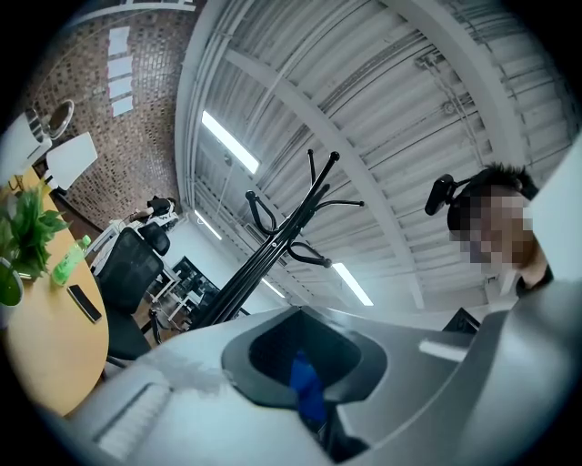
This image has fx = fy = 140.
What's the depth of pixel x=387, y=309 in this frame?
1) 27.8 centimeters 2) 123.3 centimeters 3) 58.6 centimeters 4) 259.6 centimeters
4
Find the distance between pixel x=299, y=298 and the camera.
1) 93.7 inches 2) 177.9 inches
2
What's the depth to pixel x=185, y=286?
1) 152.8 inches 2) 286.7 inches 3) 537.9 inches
1
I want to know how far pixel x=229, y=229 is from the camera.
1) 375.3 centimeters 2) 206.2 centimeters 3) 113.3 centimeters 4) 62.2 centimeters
1
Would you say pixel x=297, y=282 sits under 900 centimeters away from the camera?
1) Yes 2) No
1
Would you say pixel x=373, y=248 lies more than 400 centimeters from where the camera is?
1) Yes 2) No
2
